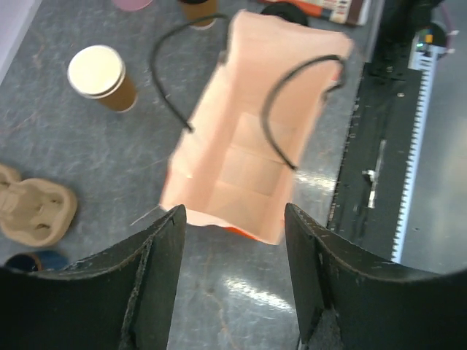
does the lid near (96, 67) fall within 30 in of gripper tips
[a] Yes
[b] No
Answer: [a]
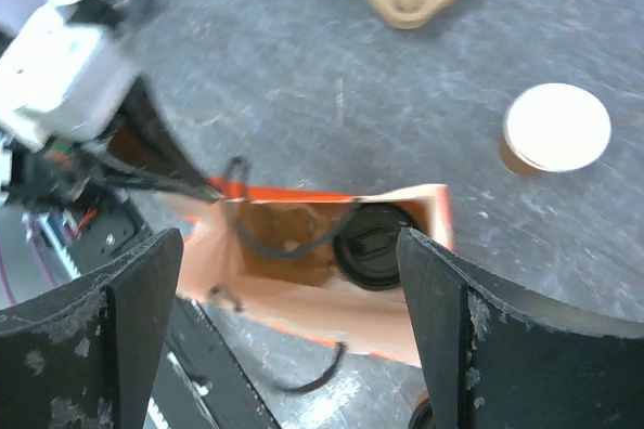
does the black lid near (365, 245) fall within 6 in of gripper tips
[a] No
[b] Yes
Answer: [a]
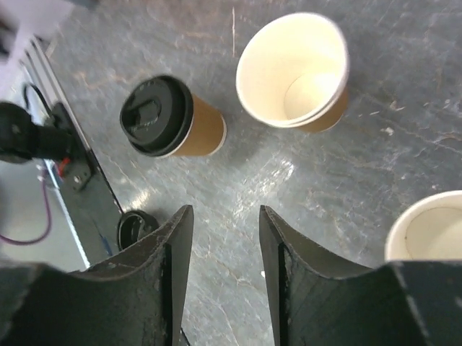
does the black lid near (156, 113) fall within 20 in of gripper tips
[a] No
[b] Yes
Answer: [b]
